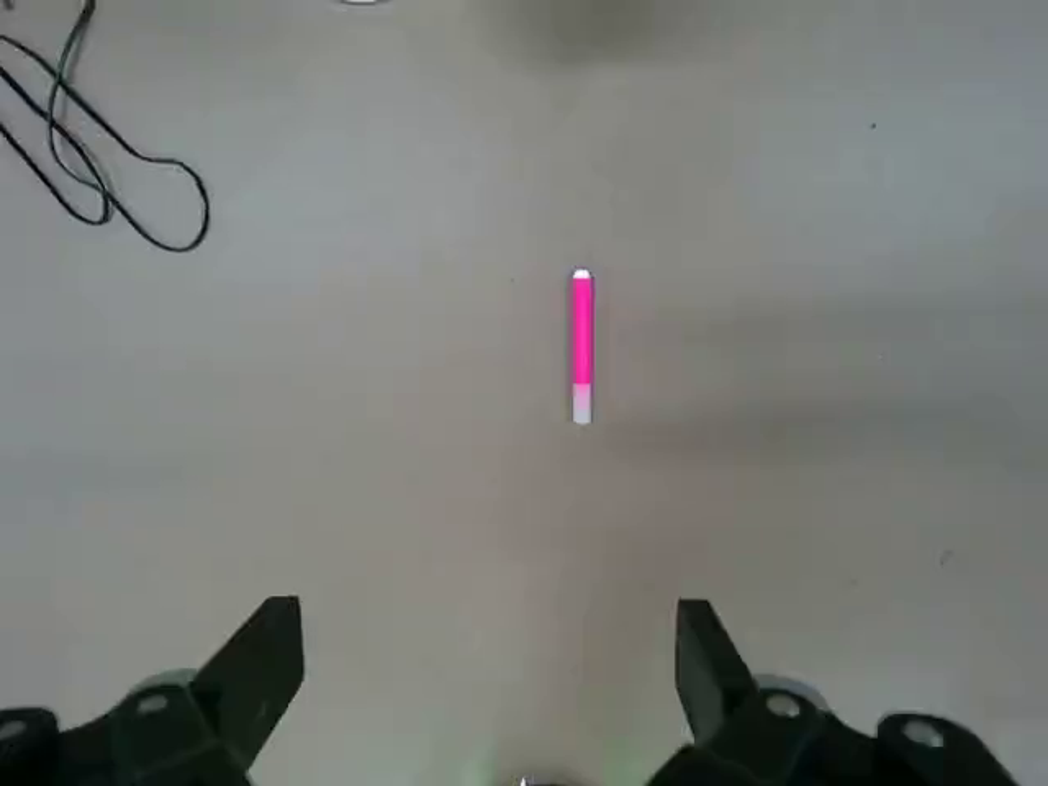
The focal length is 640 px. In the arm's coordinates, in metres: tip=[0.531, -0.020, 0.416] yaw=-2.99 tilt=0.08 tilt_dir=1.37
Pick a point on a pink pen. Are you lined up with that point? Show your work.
Pink pen: pixel (582, 347)
Going straight down, the gripper lands at: (537, 365)
Offset right in the picture ≈ 0.039 m
Offset up in the picture ≈ 0.016 m
Picture right, in the arm's axes = (cos(yaw), sin(yaw)) = (cos(-2.99), sin(-2.99)) = (-0.989, -0.151)
Picture up, in the arm's axes = (-sin(yaw), cos(yaw)) = (0.151, -0.989)
Move = offset right × picture right + offset up × picture up = 0.039 × (-0.989, -0.151) + 0.016 × (0.151, -0.989) = (-0.036, -0.022) m
Target = tip + move = (0.531, -0.020) + (-0.036, -0.022) = (0.495, -0.042) m
Distance to move = √((-0.036)² + (-0.022)²) = 0.042 m
Lined up (within 0.02 m)? 0.042 ≥ 0.02, so no
